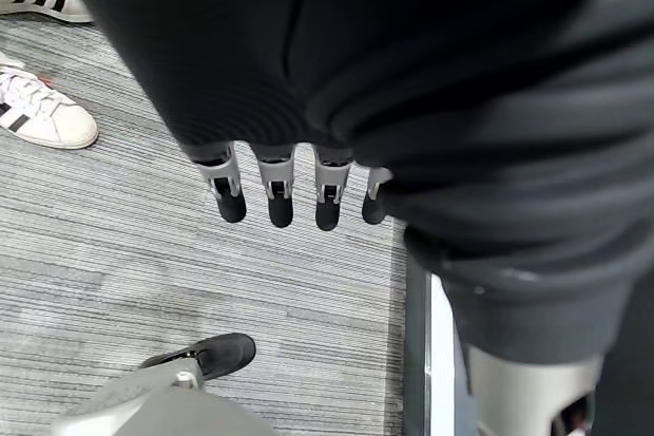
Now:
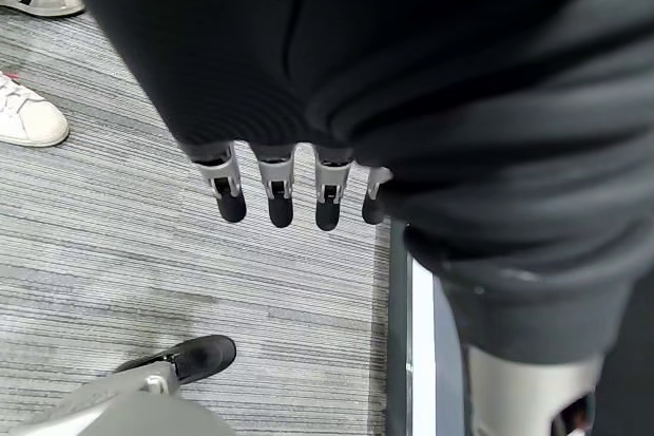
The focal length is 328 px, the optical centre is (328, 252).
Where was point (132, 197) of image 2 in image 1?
[157, 198]
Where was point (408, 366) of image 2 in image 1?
[427, 369]
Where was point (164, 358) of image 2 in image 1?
[187, 354]
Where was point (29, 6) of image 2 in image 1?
[60, 13]
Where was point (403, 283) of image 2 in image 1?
[421, 286]
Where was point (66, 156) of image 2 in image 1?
[96, 158]
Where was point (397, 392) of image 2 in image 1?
[413, 394]
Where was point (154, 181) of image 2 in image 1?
[178, 182]
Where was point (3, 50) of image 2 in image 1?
[36, 55]
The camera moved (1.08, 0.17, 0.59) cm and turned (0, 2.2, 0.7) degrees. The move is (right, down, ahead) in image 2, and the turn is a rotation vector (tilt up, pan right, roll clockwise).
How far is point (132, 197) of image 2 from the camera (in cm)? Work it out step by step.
Match in image 1: (157, 198)
Lens distortion: small
Without the rotation = (157, 198) rotated by (0, -2.2, -0.7) degrees = (140, 199)
Disparity in x = 140 − 132 = 8 px, too small to triangulate
Estimated depth ≈ 57.7 cm
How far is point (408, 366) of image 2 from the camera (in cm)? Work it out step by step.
Match in image 1: (427, 369)
Lens distortion: small
Without the rotation = (427, 369) rotated by (0, -2.2, -0.7) degrees = (415, 367)
Disparity in x = 415 − 408 = 7 px, too small to triangulate
Estimated depth ≈ 57.3 cm
